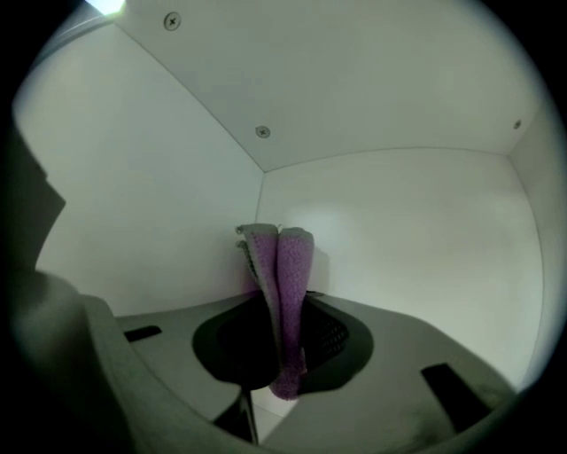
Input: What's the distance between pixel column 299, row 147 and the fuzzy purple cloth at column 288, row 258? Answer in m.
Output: Roughly 0.127 meters.
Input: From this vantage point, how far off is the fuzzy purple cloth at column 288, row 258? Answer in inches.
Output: The camera is 3.7 inches from the fuzzy purple cloth at column 288, row 258.
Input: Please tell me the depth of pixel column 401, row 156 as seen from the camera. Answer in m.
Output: About 0.107 meters from the camera.
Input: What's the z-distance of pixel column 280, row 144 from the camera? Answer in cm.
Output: Roughly 14.5 centimeters.
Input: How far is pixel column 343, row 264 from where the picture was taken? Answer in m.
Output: 0.108 meters or so.
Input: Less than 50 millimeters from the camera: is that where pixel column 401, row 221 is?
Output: No.
